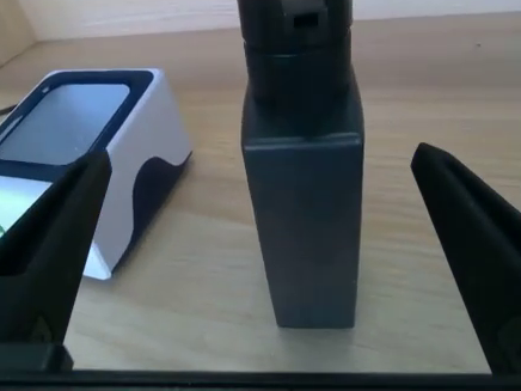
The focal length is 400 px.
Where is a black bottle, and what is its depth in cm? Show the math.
Location: (301, 116)
Opposite edges: (241, 147), (363, 142)
Span in the image = √((363 − 241)² + (147 − 142)²) = 122 px
True span ≈ 3.0 cm
Depth = focal length × true span ÷ span in the image = 400 × 3.0 ÷ 122 = 9.8 cm
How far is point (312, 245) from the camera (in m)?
0.13
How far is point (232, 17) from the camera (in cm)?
43.7
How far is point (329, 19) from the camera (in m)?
0.09
